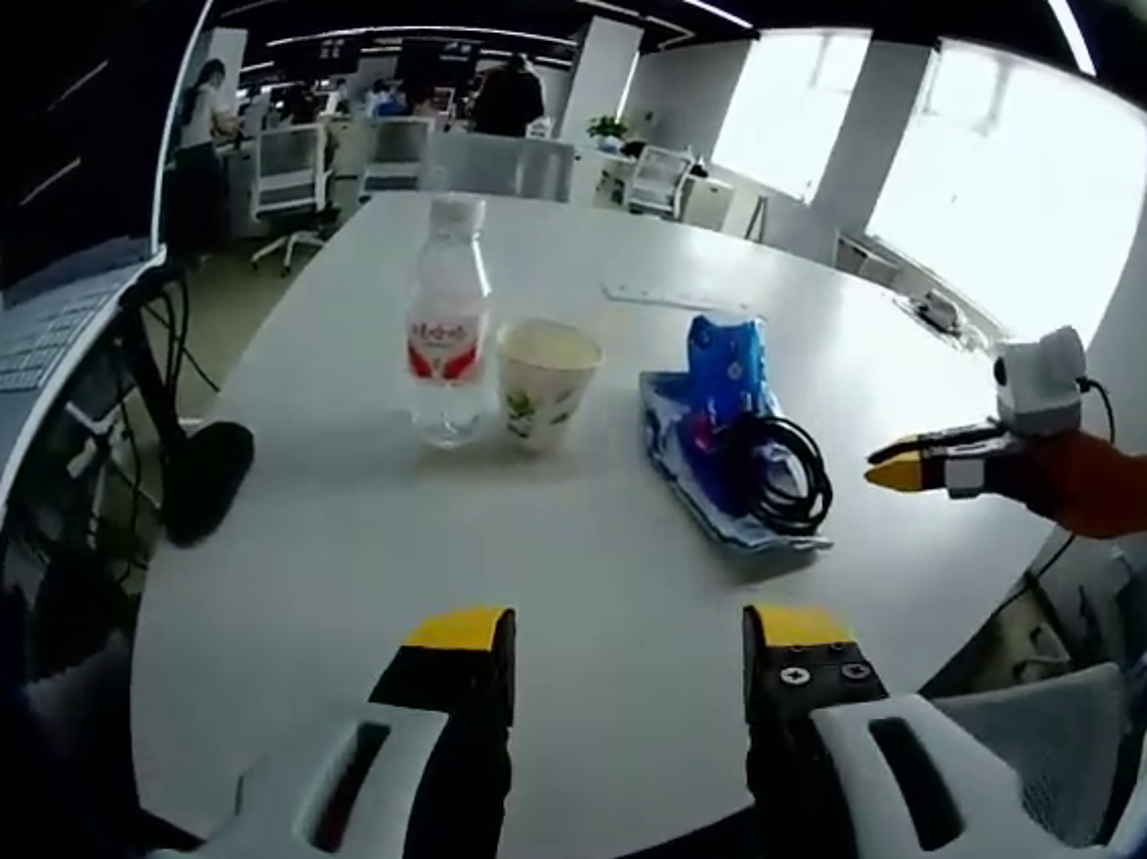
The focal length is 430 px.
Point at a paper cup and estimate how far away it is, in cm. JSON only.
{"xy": [528, 384], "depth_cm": 27.3}
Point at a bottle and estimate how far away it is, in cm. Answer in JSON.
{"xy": [447, 319], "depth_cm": 22.8}
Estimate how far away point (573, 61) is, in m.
4.087
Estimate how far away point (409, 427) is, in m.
0.298
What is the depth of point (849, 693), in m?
0.063
